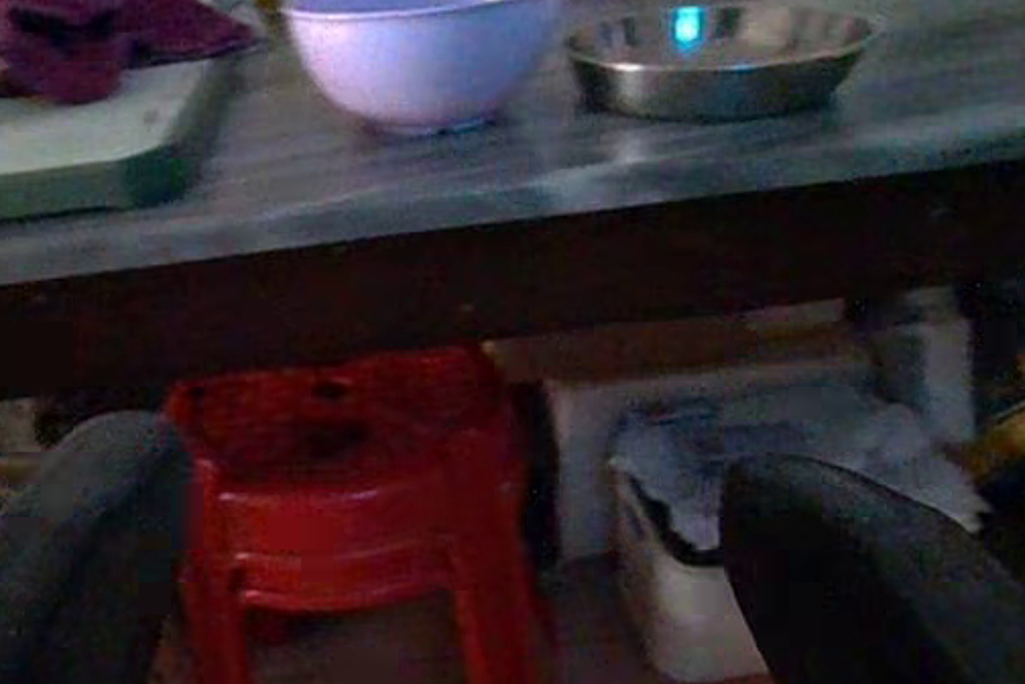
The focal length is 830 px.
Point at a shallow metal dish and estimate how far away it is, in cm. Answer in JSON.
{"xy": [704, 51], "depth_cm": 45.9}
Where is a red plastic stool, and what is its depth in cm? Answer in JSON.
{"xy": [360, 485], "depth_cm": 61.7}
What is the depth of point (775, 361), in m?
0.982
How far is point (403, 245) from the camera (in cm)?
36.1
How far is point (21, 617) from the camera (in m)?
0.063
